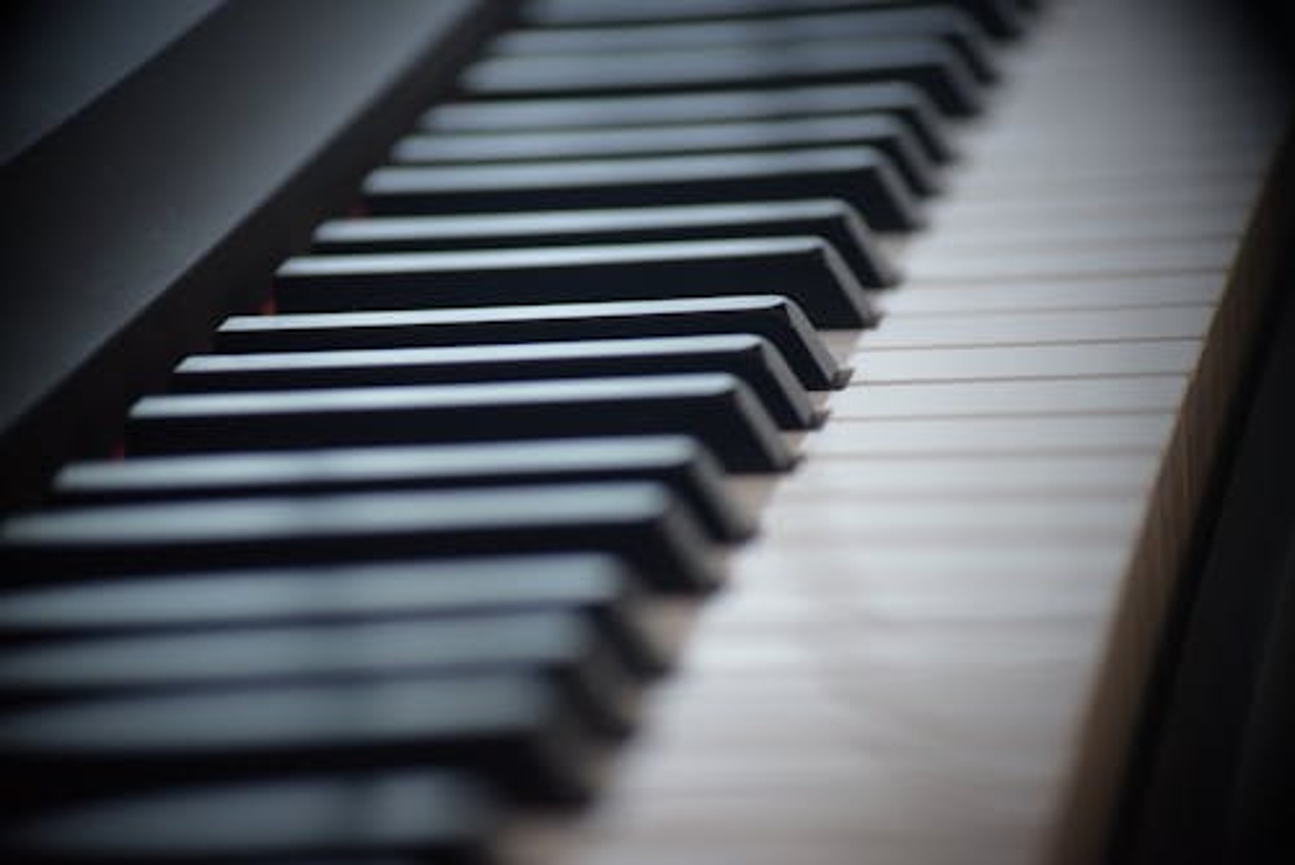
Prompt: Please determine how far apart the spot at pixel x=910, y=293 and the piano key at pixel x=418, y=472 are. Use millimeters.
Response: 126 mm.

Prompt: Give me the range from the camera to the piano key at pixel x=418, y=472. Use millimeters.
Response: 474 mm.

Prompt: Measure the straight-line distance from the spot at pixel x=268, y=705 to the spot at pixel x=1156, y=729. Use millimeters.
Response: 160 mm.

Prompt: Is the camera closer to the spot at pixel x=268, y=705 than to the spot at pixel x=1156, y=729? (Y/N)
Response: Y.

